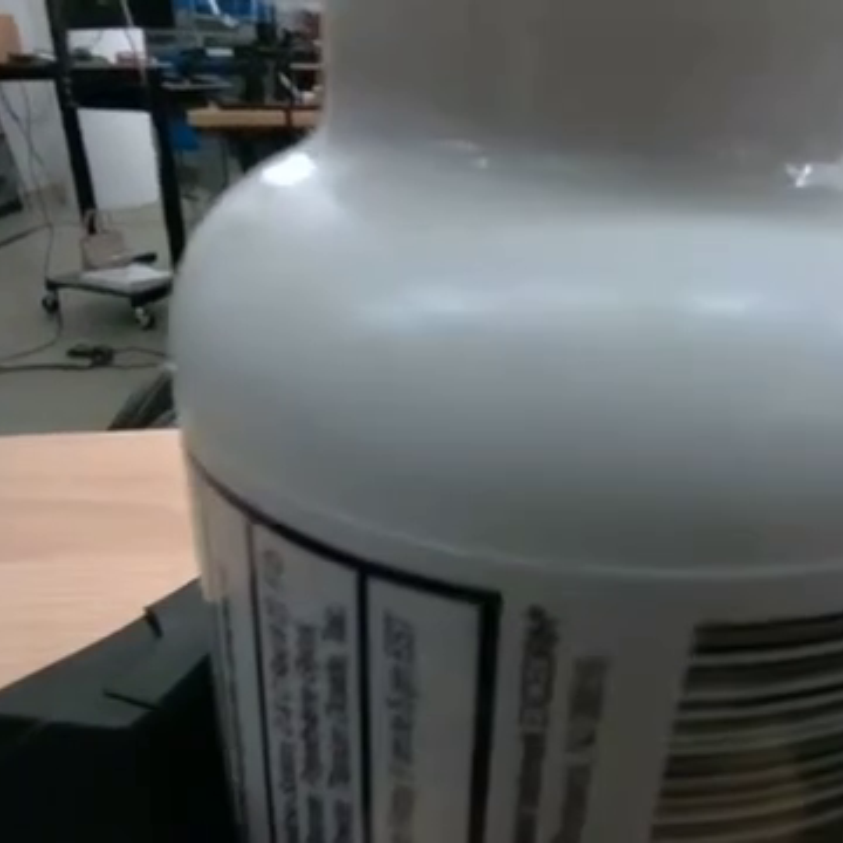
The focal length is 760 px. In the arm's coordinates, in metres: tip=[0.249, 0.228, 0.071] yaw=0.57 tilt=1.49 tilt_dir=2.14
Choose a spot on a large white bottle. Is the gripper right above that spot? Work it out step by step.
Large white bottle: pixel (586, 469)
Where the gripper would land: (528, 798)
Error right in the picture ≈ -0.004 m
Error up in the picture ≈ -0.053 m (measured parallel to the ground, though from here the point appears above the landing spot)
Picture right, in the arm's axes = (cos(yaw), sin(yaw)) = (cos(0.57), sin(0.57)) = (0.842, 0.540)
Picture up, in the arm's axes = (-sin(yaw), cos(yaw)) = (-0.540, 0.842)
Move = error right · picture right + error up · picture up = -0.004 · (0.842, 0.540) + (-0.053) · (-0.540, 0.842) = (0.025, -0.047) m
Target = tip + move = (0.249, 0.228) + (0.025, -0.047) = (0.274, 0.181) m
Length of the move = √(0.025² + (-0.047)²) = 0.053 m
Lined up (within 0.02 m)? 0.053 ≥ 0.02, so no
